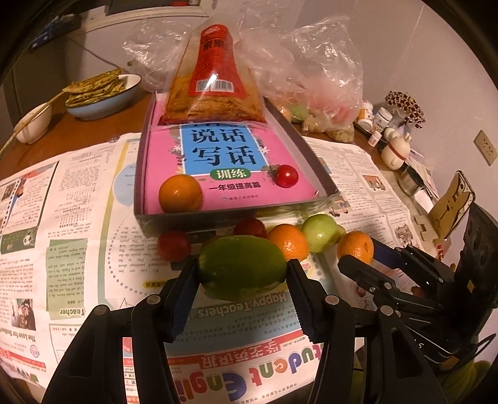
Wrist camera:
width of the large green fruit at (239,268) in scene:
5.1 centimetres
farther target (the large green fruit at (239,268), the red cherry tomato at (173,246)):
the red cherry tomato
estimated 3D distance, the snack bag at (213,86) to the large green fruit at (239,268):
27.4 centimetres
